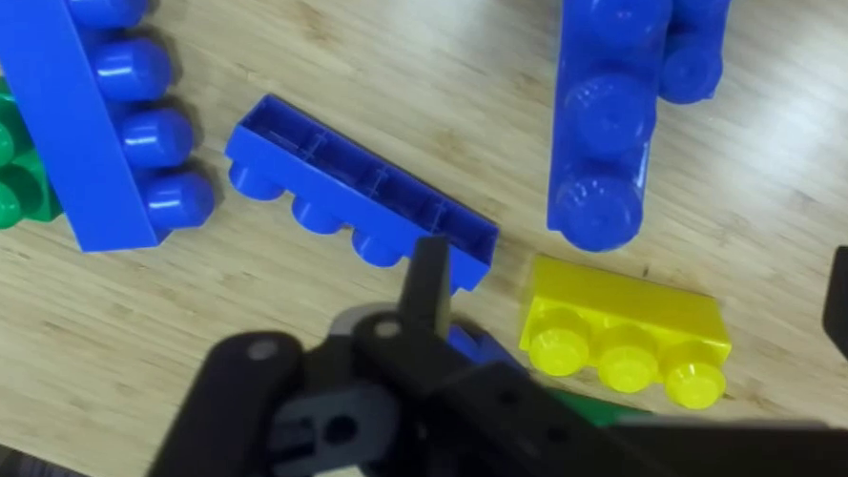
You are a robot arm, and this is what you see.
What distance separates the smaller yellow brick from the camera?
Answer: Looks like 32.0 cm.
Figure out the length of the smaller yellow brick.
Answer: 9.6 cm or so.
